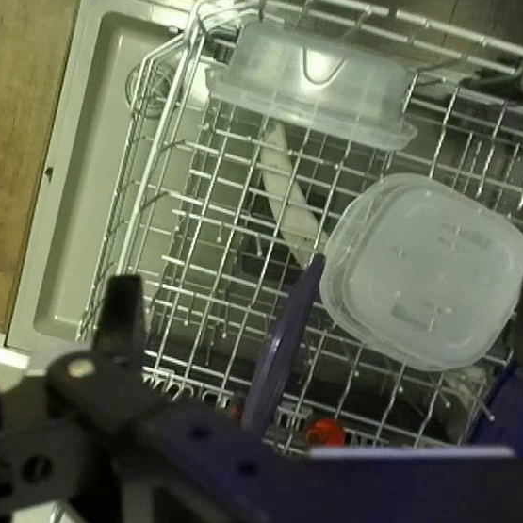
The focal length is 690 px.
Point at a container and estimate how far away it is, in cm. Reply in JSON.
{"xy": [429, 255], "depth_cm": 57.2}
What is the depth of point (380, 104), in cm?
49.4
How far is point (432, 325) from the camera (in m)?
0.57
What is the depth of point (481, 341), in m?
0.57
